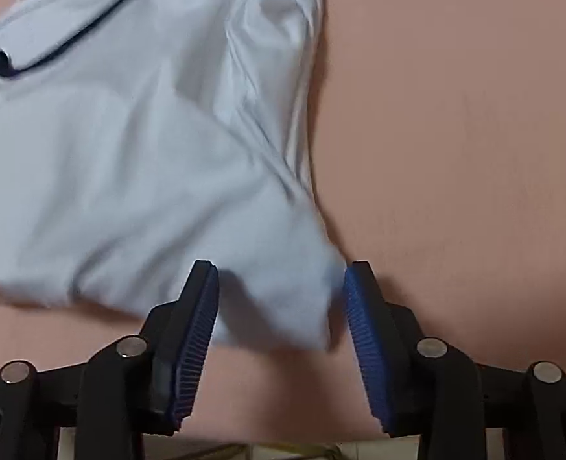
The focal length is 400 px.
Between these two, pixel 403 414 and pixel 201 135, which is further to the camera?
pixel 201 135

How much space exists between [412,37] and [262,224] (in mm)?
113

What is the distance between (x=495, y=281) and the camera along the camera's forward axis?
129mm

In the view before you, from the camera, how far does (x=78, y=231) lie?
14.9cm

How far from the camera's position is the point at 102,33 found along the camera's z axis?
0.21 metres

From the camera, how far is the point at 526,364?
0.387ft

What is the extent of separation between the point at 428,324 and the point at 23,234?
0.17m

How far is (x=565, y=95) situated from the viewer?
0.14 meters

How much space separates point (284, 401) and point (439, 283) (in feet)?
0.23

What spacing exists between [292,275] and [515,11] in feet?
0.55

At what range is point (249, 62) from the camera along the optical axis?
15.0 cm

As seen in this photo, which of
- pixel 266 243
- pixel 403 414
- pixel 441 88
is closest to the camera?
pixel 403 414

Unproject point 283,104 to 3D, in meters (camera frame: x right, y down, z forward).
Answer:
(0.000, -0.048, 0.148)

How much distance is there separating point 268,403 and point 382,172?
0.10 metres

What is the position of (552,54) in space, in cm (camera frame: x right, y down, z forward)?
(12.7, -7.6, 14.1)

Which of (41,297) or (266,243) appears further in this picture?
(41,297)

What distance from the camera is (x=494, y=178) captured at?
0.452 ft

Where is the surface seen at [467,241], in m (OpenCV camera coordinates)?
(0.067, 0.006, 0.135)

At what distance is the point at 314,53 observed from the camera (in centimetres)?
16.6

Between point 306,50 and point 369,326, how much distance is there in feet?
0.40

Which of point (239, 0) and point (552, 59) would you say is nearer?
point (552, 59)

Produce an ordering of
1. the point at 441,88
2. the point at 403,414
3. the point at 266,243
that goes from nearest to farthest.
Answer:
the point at 403,414
the point at 266,243
the point at 441,88

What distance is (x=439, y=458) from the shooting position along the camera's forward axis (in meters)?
0.05
